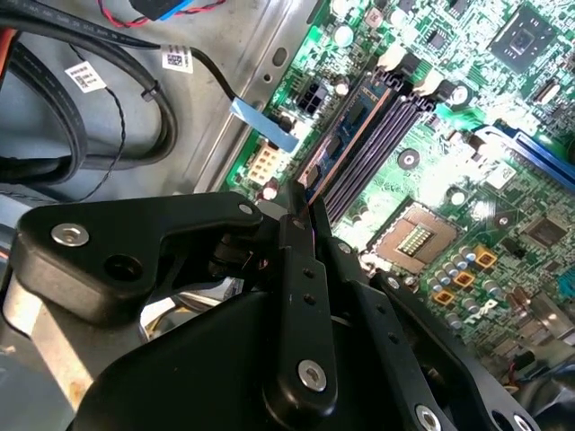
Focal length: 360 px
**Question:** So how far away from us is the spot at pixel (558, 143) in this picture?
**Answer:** 18.7cm

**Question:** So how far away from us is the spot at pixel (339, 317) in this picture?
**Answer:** 9.6cm

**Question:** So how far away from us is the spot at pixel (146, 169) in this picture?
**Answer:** 20.8cm

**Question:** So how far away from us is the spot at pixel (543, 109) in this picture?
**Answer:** 17.9cm

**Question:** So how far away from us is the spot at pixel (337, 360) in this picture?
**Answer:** 7.7cm

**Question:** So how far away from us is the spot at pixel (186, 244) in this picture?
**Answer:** 9.3cm

